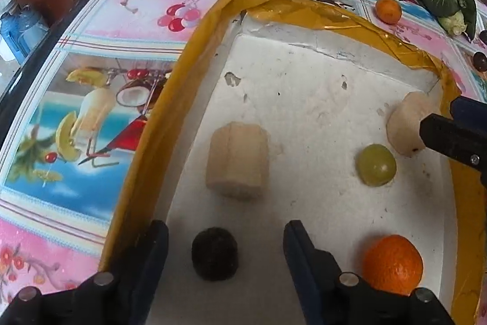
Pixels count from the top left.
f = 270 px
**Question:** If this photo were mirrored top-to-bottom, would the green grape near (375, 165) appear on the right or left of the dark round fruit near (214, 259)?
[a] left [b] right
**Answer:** b

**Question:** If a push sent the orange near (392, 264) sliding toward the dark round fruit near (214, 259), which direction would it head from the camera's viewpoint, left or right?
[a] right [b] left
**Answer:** b

